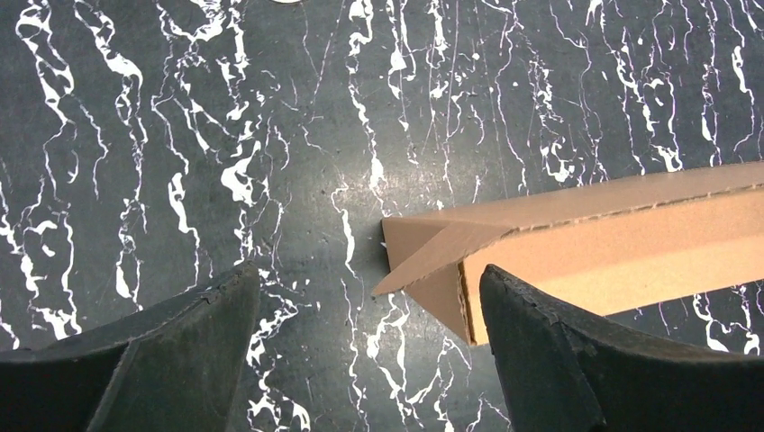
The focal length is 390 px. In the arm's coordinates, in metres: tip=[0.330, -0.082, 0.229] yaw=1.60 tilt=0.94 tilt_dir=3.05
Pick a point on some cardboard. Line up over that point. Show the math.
Cardboard: at (627, 243)
Where the gripper would land: (334, 250)
Offset right in the picture ≈ 0.138 m
Offset up in the picture ≈ 0.008 m
Picture right, in the arm's axes = (cos(yaw), sin(yaw)) = (cos(1.60), sin(1.60)) = (-0.029, 1.000)
Picture up, in the arm's axes = (-sin(yaw), cos(yaw)) = (-1.000, -0.029)
Move = offset right × picture right + offset up × picture up = 0.138 × (-0.029, 1.000) + 0.008 × (-1.000, -0.029) = (-0.012, 0.138) m
Goal = tip + move = (0.330, -0.082) + (-0.012, 0.138) = (0.318, 0.056) m
Length of the move = √((-0.012)² + 0.138²) = 0.139 m
Lined up before moving (within 0.02 m)? 0.139 ≥ 0.02, so no
